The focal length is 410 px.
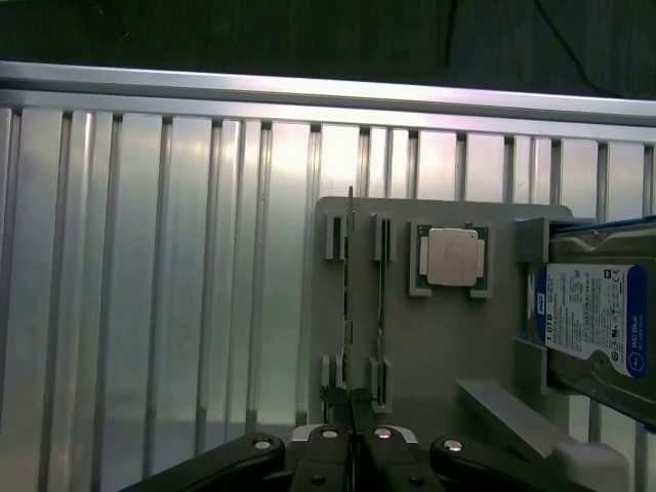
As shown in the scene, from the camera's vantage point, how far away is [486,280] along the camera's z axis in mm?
308

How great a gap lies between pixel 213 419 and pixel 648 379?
0.933 ft

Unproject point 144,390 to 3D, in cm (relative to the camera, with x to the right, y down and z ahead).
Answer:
(-14.4, 11.0, 31.5)

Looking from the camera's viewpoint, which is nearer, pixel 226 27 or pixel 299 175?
pixel 299 175

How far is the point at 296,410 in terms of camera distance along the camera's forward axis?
319 millimetres

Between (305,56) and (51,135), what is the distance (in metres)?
0.984

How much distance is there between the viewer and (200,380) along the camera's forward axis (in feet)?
1.040

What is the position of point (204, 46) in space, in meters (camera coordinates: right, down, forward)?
(-0.355, -0.590, 1.157)

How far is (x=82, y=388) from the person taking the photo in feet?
1.028

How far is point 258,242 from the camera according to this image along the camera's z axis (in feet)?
1.065

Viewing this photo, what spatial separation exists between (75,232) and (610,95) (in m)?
1.466

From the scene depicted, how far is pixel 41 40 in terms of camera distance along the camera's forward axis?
3.745 feet

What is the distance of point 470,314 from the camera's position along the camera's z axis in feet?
1.040

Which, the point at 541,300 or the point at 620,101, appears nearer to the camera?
the point at 541,300

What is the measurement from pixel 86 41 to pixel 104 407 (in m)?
1.218

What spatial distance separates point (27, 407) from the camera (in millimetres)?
311

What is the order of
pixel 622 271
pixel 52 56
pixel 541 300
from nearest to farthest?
pixel 622 271, pixel 541 300, pixel 52 56
